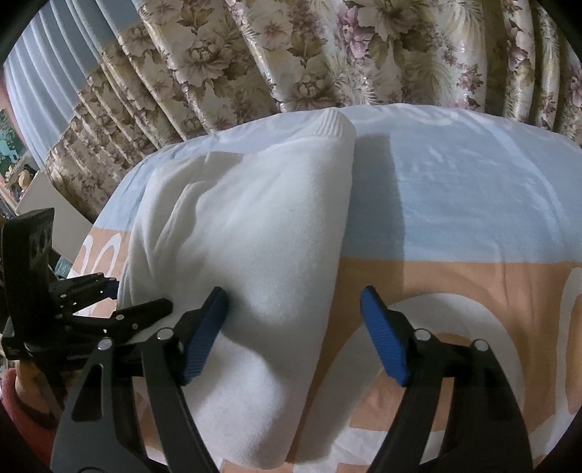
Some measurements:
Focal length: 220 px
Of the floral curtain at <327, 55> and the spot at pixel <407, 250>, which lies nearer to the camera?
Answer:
spot at pixel <407, 250>
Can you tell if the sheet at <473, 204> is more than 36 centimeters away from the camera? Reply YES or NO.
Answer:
NO
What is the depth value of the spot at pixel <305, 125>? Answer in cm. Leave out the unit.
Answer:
28.9
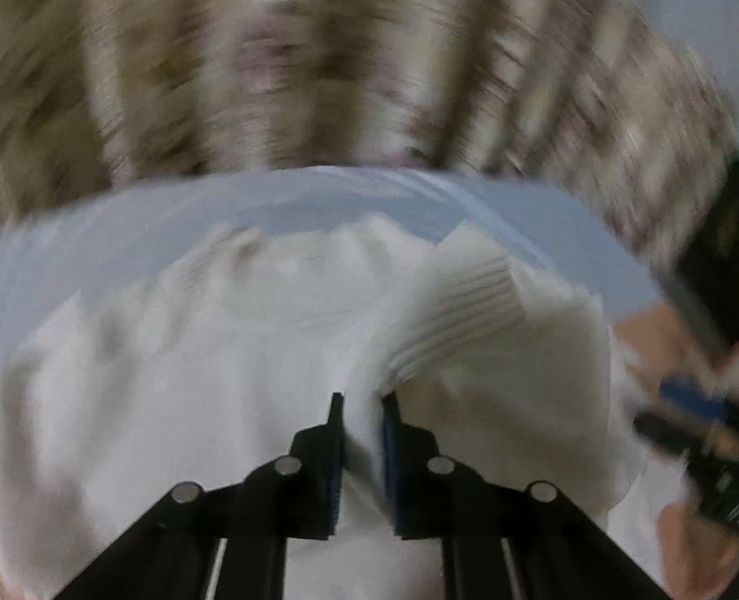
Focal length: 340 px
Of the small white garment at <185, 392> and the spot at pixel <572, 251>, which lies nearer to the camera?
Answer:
small white garment at <185, 392>
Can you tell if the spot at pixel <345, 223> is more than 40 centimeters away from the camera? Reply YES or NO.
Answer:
NO
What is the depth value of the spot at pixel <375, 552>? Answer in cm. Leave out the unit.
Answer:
11.9
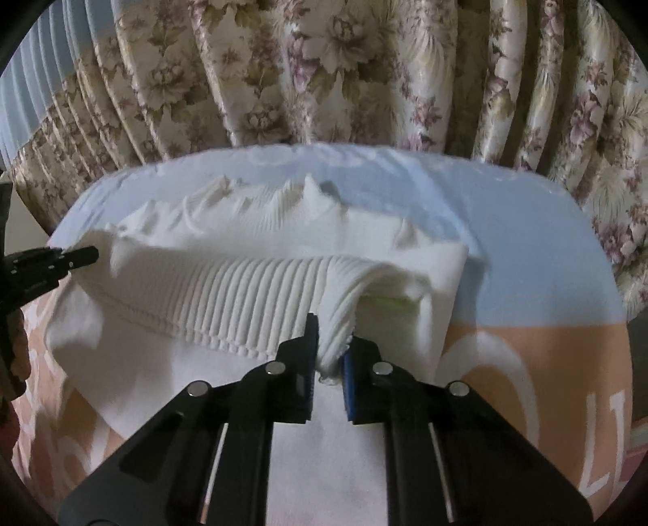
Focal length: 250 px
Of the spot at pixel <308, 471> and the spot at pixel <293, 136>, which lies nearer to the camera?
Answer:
spot at pixel <308, 471>
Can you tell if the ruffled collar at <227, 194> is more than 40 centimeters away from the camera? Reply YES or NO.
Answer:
NO
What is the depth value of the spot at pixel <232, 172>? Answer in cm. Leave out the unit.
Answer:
31.0
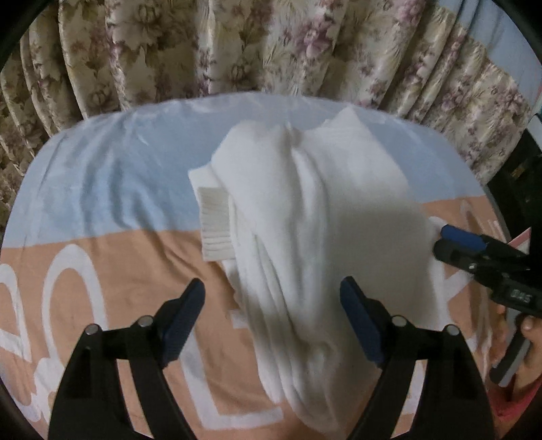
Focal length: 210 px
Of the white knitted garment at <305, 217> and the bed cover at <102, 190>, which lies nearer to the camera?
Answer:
white knitted garment
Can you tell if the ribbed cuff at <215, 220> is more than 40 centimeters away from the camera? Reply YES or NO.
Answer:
NO
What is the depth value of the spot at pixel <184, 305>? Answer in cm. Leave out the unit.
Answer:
8.3
